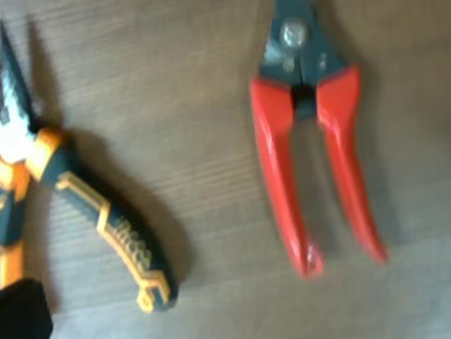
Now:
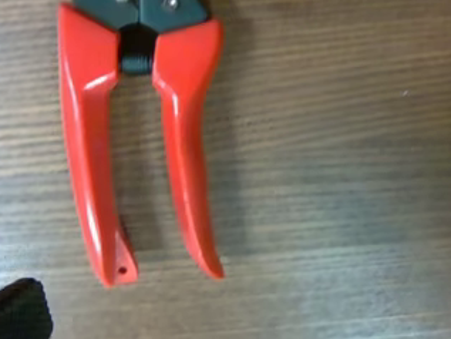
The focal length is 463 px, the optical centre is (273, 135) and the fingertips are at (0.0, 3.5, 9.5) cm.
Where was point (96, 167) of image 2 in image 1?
[288, 189]
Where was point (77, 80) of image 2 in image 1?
[269, 129]
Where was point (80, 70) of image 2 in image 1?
[269, 122]
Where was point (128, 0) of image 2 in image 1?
[293, 69]
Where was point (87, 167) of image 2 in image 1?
[283, 189]
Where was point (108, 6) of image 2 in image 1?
[281, 75]
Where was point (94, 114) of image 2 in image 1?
[282, 151]
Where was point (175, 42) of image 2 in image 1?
[329, 90]
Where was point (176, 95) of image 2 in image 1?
[335, 127]
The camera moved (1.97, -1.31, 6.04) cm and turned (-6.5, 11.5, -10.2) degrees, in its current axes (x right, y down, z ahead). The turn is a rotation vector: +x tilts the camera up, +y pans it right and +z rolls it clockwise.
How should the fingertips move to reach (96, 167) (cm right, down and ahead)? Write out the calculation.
Match in image 1: (288, 189)
Lens distortion: small
Without the rotation = (288, 189) rotated by (6.5, -11.5, 10.2) degrees = (190, 130)
Parallax in x = 190 - 96 = 94 px
Pixels from centre = 190 - 273 = -83 px
Depth = (focal length · move right - pixels from centre · move ahead) / parallax = (463 · 1.97 - (-83) · 6.04) / 94 = (912.11 - (-501.32)) / 94 = 1413.43 / 94 = 15.0 cm
Right of the camera = (x - centre x) · depth / focal length = (96 - 273) · 15.0 / 463 = -5.7 cm
Down from the camera = (y - centre y) · depth / focal length = (167 - 135) · 15.0 / 463 = 1.0 cm
From the fingertips = (right, down, depth) - fingertips = (-5.7, 1.0, 15.0) - (0.0, 3.5, 9.5) = (-5.7, -2.5, 5.5) cm
Would closing now pinch that exact spot? no
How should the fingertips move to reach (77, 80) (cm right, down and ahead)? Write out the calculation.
Match in image 1: (269, 129)
Lens distortion: small
Without the rotation = (269, 129) rotated by (6.5, -11.5, 10.2) degrees = (181, 66)
Parallax in x = 181 - 77 = 104 px
Pixels from centre = 181 - 273 = -92 px
Depth = (focal length · move right - pixels from centre · move ahead) / parallax = (463 · 1.97 - (-92) · 6.04) / 104 = (912.11 - (-555.68)) / 104 = 1467.79 / 104 = 14.1 cm
Right of the camera = (x - centre x) · depth / focal length = (77 - 273) · 14.1 / 463 = -6.0 cm
Down from the camera = (y - centre y) · depth / focal length = (80 - 135) · 14.1 / 463 = -1.7 cm
From the fingertips = (right, down, depth) - fingertips = (-6.0, -1.7, 14.1) - (0.0, 3.5, 9.5) = (-6.0, -5.2, 4.6) cm
Would closing now pinch that exact spot? no
